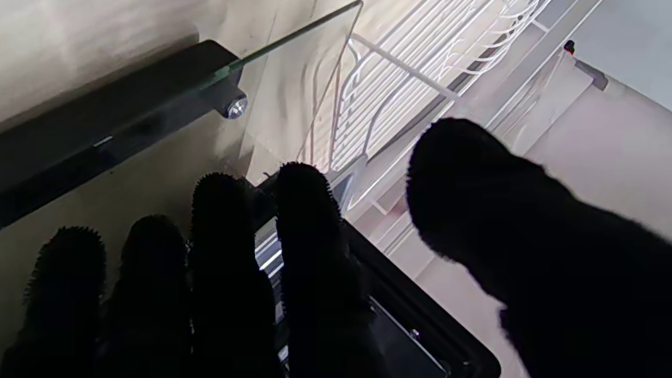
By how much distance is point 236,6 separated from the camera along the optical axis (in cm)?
18.0

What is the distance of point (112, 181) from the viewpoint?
0.200 meters

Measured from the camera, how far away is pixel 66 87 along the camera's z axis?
138mm

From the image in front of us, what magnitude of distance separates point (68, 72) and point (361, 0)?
7.49 inches

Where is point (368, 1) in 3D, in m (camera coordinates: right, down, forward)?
(0.020, -0.116, 0.284)

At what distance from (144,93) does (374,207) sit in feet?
1.984

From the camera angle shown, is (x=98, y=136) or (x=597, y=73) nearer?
(x=98, y=136)

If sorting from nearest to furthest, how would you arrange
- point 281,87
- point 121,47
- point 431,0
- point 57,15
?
1. point 57,15
2. point 121,47
3. point 281,87
4. point 431,0

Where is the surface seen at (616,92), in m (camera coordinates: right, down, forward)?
(0.502, -0.179, 0.910)

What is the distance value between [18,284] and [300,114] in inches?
8.06

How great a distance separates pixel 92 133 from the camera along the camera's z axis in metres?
0.134

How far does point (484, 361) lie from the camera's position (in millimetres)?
282

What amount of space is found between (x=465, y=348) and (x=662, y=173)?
735mm

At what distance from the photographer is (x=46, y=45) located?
0.121 m

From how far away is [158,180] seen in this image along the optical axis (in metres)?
0.234

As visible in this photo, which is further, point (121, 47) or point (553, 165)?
point (553, 165)

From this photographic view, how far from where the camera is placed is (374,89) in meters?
0.430

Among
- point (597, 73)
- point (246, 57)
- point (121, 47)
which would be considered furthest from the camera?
point (597, 73)

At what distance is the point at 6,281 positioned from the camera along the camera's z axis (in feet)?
0.621

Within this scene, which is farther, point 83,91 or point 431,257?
point 431,257

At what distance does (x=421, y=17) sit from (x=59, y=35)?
323 millimetres

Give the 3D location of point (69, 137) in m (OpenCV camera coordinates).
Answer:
(-0.081, -0.015, 0.131)

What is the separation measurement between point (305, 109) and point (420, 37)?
15.0 centimetres
